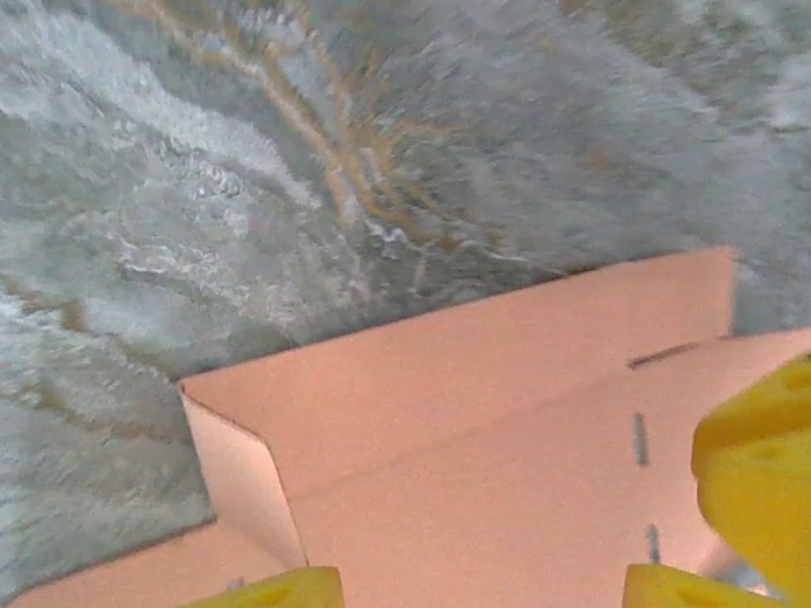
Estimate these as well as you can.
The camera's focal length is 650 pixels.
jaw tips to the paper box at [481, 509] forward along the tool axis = 9.7 cm
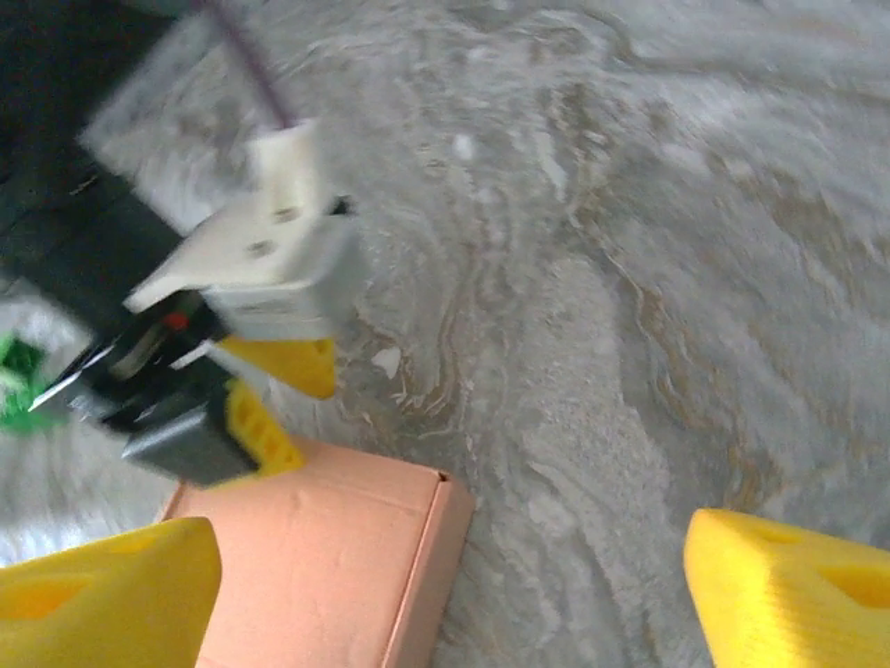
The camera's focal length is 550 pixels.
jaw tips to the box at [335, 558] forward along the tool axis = 10.3 cm
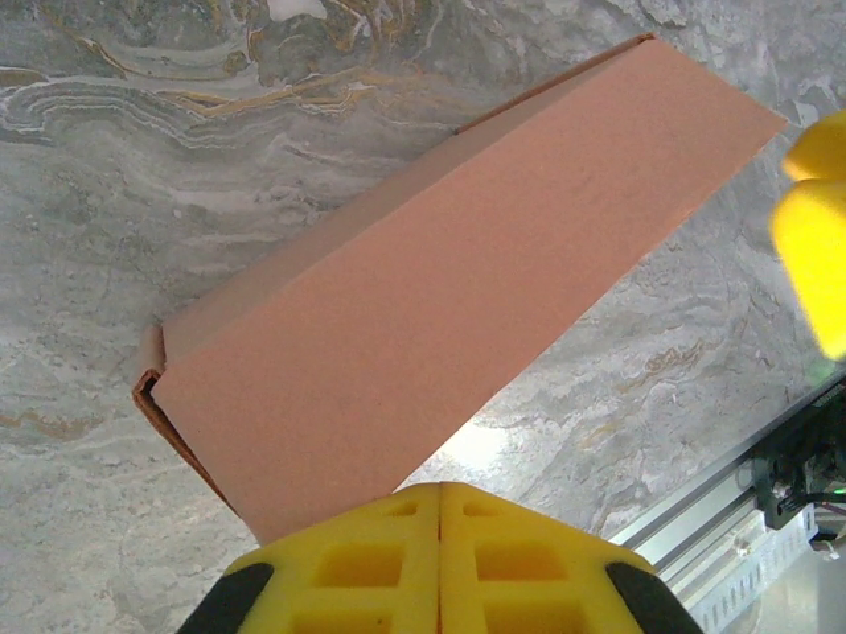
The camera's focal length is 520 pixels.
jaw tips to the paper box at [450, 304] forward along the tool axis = 2.0 cm
